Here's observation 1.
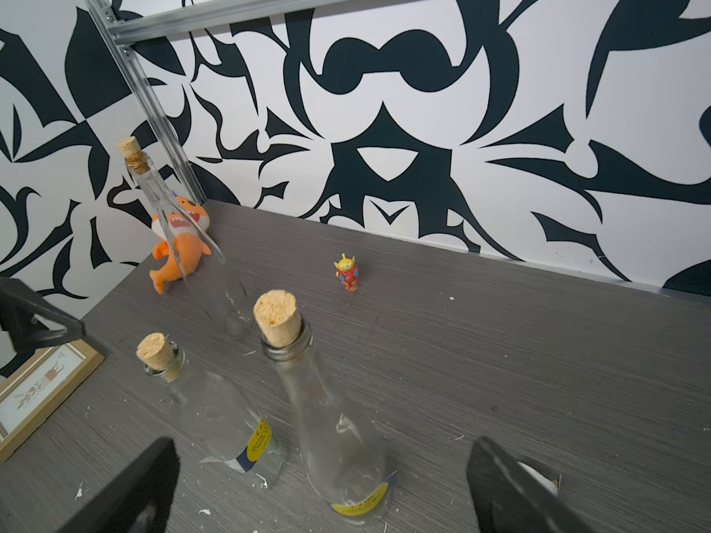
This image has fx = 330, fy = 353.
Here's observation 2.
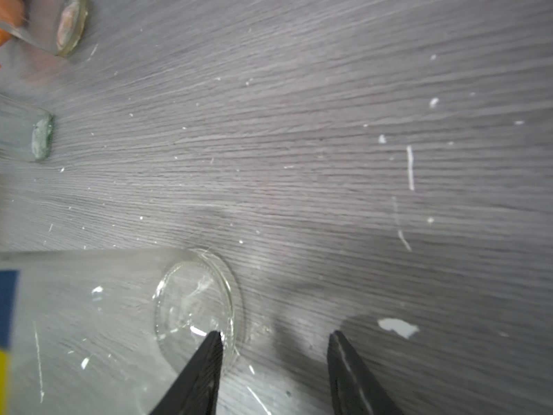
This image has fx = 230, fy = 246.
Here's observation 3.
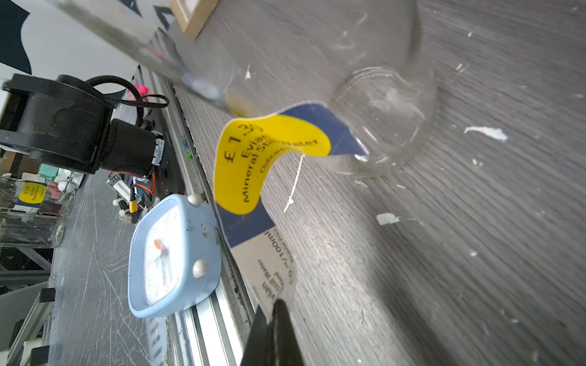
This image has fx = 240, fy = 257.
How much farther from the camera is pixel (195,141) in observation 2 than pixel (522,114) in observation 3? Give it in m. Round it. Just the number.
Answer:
0.04
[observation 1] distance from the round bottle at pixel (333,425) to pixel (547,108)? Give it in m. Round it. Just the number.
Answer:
0.46
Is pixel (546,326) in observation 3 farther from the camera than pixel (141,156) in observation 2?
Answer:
no
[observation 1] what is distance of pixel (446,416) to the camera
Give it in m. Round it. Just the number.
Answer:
0.44
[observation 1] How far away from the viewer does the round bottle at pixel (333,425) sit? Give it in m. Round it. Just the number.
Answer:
0.22
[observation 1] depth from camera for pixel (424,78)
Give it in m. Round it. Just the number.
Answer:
0.49
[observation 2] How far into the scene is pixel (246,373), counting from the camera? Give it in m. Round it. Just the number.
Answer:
0.12
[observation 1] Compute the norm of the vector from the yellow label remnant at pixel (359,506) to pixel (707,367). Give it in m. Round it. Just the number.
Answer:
0.46
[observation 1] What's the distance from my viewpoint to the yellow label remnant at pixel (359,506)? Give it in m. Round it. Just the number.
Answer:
0.29
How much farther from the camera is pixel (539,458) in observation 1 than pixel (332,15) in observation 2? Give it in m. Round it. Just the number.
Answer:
0.28
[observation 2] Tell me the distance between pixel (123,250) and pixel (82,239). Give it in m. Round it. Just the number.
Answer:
0.06
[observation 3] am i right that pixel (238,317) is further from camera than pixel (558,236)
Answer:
yes
